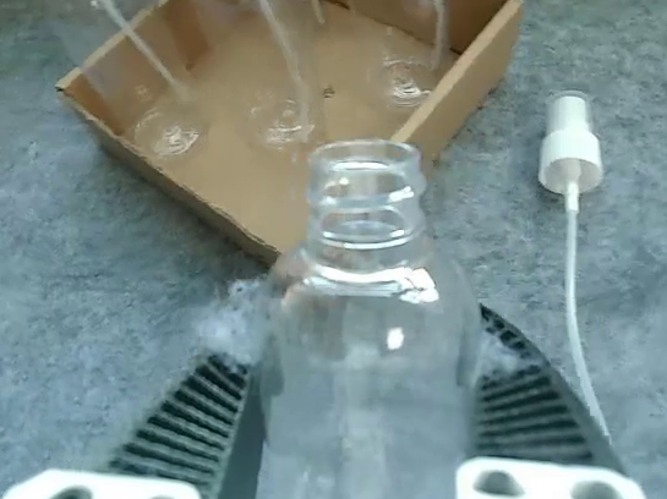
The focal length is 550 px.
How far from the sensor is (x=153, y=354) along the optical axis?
22.1cm

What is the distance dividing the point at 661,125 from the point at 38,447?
0.284 m

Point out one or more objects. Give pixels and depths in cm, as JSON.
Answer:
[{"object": "open-necked bottle", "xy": [367, 229], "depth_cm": 10.3}]

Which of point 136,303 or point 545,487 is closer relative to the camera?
point 545,487

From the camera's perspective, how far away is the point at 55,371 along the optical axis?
22.3cm

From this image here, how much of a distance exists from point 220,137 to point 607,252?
18.0 centimetres

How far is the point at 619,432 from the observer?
7.29 inches

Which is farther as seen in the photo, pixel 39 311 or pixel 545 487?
pixel 39 311

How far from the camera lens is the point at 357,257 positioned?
0.338 ft

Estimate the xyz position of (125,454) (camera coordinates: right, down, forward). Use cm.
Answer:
(-3.3, 3.3, 8.8)

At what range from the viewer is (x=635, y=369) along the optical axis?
0.194m

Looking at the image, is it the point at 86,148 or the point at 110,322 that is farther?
the point at 86,148

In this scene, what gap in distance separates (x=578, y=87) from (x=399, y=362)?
0.209m

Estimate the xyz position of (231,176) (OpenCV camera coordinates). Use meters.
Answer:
(-0.048, -0.035, 0.259)

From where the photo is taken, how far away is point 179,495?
0.248 ft

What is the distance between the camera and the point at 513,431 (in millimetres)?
92

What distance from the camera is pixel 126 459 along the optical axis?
3.43 inches
